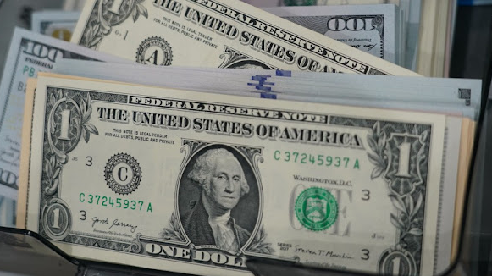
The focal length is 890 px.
In this image, the depth of the green treasury seal seen at <316, 208> is roughly 0.314 m.
From the lens, the spot at pixel <426, 198> is about 0.307 m away.
Taking depth into account, the black federal reserve seal seen at <123, 173> and the green treasury seal seen at <316, 208> are 0.073 m apart.
A string stretched from the spot at pixel <279, 132> to the spot at pixel <451, 46> would measure 0.096 m.
In this image, the depth of the black federal reserve seal seen at <123, 173> is roughly 0.329 m.
Taking depth into account, the spot at pixel <426, 198> and the spot at pixel <162, 214> are 0.096 m apart.
Measured from the camera, the spot at pixel <162, 214> is 0.326 m away.
